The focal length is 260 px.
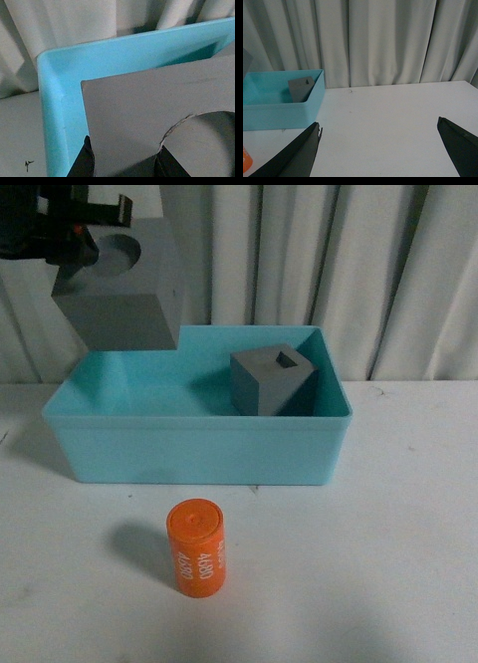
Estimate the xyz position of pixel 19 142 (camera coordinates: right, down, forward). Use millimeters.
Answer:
(-141, 78, 353)

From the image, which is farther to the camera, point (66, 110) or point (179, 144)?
point (66, 110)

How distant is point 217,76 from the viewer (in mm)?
97

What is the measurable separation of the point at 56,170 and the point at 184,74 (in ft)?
0.679

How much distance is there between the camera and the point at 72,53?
312 millimetres

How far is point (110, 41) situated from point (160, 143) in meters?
0.237

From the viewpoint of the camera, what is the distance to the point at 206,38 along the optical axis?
35.7 centimetres

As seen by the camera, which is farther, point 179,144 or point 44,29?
point 44,29

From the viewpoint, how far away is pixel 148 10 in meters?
0.315

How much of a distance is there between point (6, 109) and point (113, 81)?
0.334 metres

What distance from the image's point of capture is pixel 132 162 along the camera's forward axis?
9.0 centimetres

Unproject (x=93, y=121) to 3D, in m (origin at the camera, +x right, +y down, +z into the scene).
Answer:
(-0.009, 0.012, 0.091)

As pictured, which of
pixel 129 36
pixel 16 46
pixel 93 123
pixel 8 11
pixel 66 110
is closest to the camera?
pixel 93 123

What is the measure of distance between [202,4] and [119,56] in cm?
12.5

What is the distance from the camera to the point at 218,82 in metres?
0.097

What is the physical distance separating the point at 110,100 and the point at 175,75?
0.085 feet

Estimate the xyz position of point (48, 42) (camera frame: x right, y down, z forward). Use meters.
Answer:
(-0.079, -0.052, 0.286)

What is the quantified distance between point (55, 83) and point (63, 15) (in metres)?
0.121

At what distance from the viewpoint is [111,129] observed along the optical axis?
0.299ft

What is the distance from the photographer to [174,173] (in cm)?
8.0

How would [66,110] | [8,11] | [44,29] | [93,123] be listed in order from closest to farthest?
[93,123], [8,11], [44,29], [66,110]

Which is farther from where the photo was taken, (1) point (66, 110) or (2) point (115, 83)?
(1) point (66, 110)

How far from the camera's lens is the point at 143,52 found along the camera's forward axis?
1.137 feet
